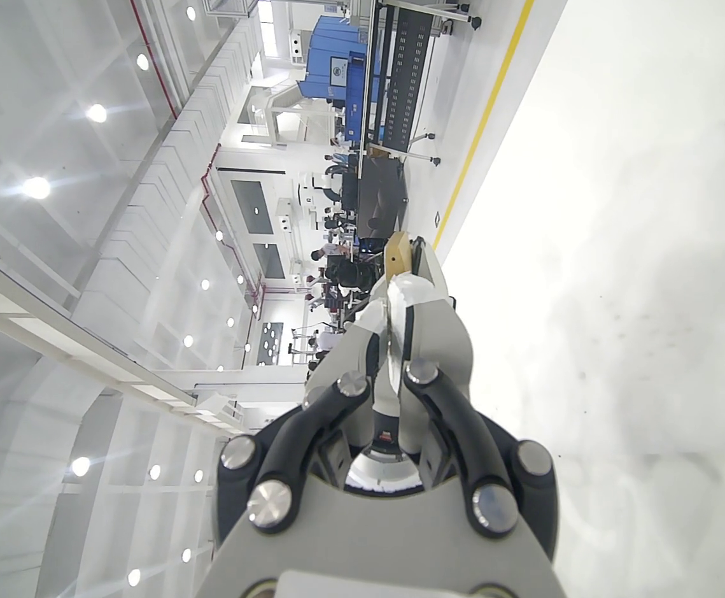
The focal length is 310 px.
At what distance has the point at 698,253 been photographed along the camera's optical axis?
18.2cm

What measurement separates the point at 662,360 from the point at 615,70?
0.257 m

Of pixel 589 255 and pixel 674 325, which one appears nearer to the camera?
pixel 674 325

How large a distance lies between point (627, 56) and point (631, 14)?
37 millimetres

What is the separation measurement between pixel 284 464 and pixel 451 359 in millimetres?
72

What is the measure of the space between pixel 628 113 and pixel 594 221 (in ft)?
0.304

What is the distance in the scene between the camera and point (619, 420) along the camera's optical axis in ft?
0.758

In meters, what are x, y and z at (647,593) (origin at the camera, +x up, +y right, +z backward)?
(-0.205, 0.197, -0.178)

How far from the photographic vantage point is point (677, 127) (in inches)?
7.68

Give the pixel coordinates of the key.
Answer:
[394,340]

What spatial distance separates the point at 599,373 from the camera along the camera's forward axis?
256 mm

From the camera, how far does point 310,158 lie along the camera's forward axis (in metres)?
6.157

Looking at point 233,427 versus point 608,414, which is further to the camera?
point 233,427

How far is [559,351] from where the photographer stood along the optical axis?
12.31 inches

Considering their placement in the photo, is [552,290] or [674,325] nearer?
[674,325]

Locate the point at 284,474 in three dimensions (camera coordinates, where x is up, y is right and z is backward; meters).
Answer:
(-0.045, -0.020, -0.079)

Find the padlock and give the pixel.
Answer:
[397, 255]

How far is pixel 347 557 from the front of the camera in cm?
6.4

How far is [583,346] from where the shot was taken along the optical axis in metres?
0.280
